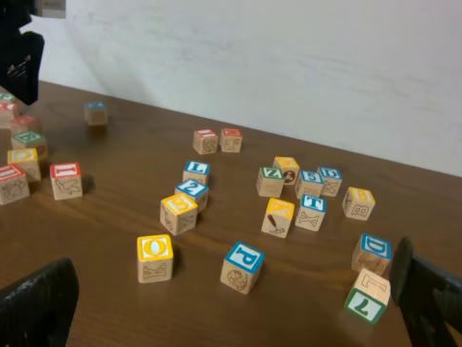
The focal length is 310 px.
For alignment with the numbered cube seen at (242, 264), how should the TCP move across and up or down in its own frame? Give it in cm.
0.8 centimeters right, then 11.9 centimeters down.
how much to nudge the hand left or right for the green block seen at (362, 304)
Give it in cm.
11.8 centimeters right.
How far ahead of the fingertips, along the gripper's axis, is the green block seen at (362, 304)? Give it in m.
About 0.137 meters.
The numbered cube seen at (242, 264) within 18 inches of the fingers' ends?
Yes.
